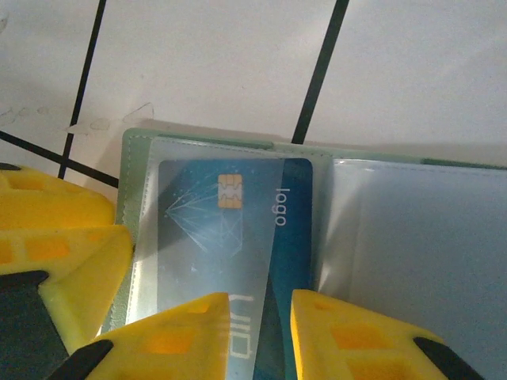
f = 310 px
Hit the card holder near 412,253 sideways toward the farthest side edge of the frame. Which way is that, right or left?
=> left
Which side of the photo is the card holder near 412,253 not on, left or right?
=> left
